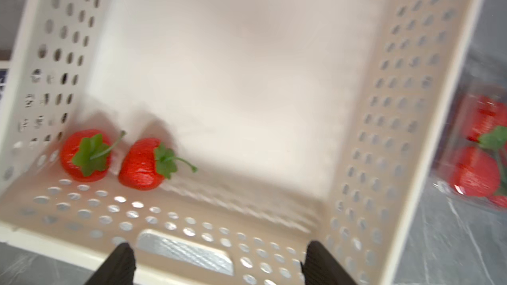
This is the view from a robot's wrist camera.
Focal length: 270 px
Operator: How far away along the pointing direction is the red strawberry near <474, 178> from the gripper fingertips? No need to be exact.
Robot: 11 cm
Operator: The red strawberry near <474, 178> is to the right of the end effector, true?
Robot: yes
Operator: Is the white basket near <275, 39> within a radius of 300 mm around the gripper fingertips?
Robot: yes
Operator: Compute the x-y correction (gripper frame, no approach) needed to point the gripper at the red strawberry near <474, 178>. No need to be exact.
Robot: right by 21 cm, down by 6 cm
